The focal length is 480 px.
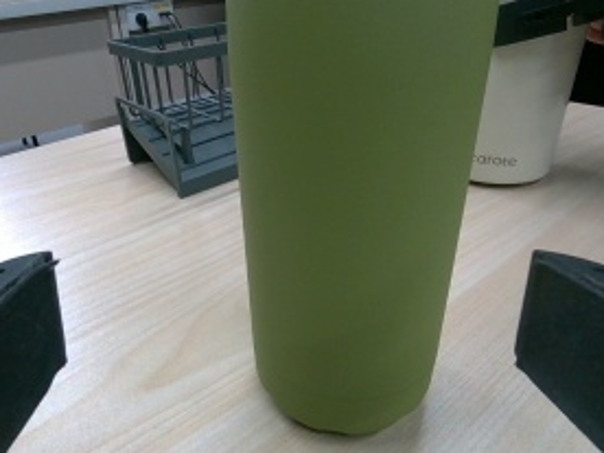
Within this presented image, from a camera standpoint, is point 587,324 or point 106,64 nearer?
point 587,324

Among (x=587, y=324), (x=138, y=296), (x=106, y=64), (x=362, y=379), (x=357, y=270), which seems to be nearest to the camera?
(x=587, y=324)

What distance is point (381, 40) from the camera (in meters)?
0.105

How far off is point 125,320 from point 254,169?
13.8 centimetres

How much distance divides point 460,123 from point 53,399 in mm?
183

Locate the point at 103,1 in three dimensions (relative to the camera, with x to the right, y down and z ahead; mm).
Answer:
(-629, -717, 1451)

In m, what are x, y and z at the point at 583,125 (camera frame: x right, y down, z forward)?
(0.259, -0.093, 0.470)

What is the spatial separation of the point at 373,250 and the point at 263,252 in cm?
3.4

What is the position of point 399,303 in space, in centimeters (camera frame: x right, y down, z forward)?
(2.8, 2.3, 14.4)

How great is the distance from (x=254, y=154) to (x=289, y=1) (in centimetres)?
4.0

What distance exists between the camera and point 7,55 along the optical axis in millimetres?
1339

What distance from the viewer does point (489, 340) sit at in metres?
0.220

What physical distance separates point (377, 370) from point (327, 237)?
0.054 meters

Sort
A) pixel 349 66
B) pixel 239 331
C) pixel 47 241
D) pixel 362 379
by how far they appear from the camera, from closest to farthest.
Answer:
1. pixel 349 66
2. pixel 362 379
3. pixel 239 331
4. pixel 47 241

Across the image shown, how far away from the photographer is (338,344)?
15.0 centimetres

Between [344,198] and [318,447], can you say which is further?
[318,447]

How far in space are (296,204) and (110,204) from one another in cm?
25.6

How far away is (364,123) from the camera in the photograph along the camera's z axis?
4.50 inches

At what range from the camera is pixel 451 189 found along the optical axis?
13.3 cm

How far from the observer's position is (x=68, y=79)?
4.906 feet

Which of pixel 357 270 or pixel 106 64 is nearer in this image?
pixel 357 270

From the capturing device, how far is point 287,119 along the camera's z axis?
117mm

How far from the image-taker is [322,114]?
0.375ft
